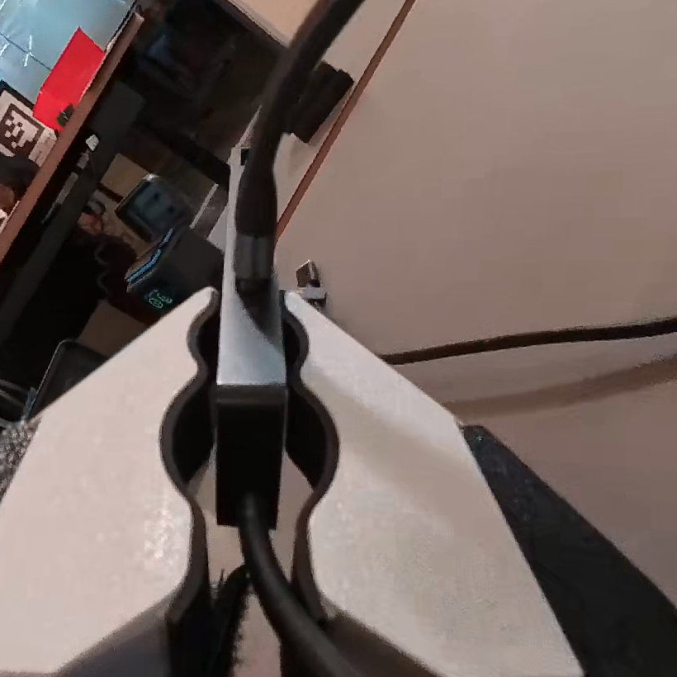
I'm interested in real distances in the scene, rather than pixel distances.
How much is the distance from point 659,658 to point 365,397? Answer: 49 mm.
How much is the distance from point 366,220 to point 310,470? Answer: 272 mm.
So how far away from us is point 365,397 in this picture? Answer: 103 mm.
